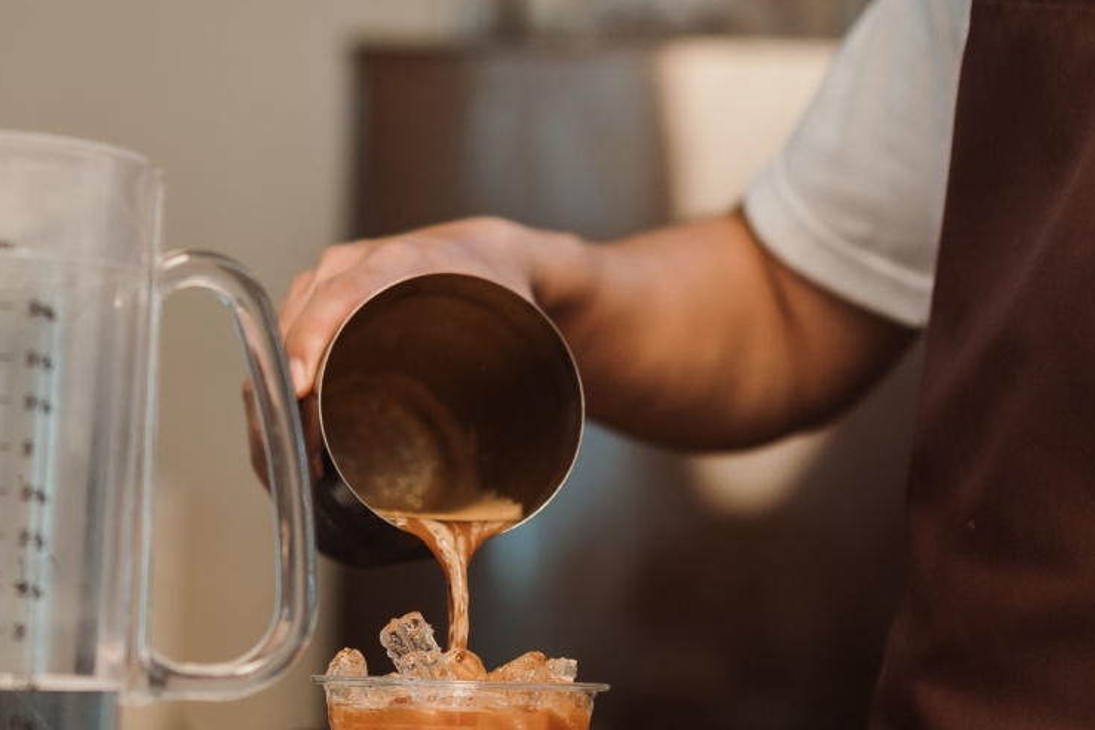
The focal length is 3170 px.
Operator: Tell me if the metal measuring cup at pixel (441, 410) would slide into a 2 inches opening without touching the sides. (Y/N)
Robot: N
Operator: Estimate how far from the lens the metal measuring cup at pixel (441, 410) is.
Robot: 45.7 inches
